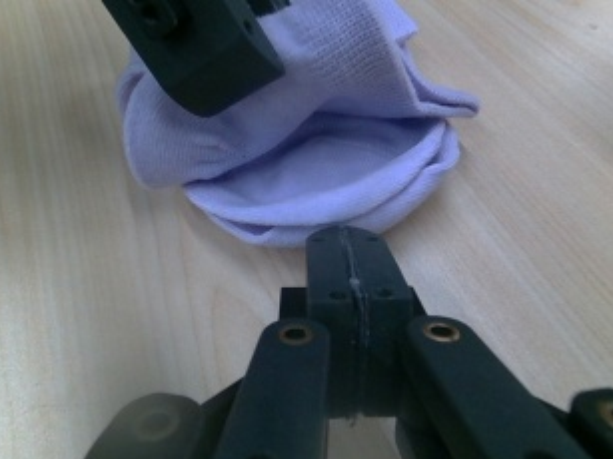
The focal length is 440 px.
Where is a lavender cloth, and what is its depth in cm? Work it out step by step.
Location: (328, 152)
Edges: (126, 151), (466, 93)
Size in pixels = √((466 − 126)² + (151 − 93)²) = 345 px
Real size ≈ 9.5 cm
Depth = focal length × real size / size in pixels = 440 × 9.5 / 345 = 12.1 cm
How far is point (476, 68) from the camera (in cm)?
15.5
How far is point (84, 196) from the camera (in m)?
0.139
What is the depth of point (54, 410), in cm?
10.5
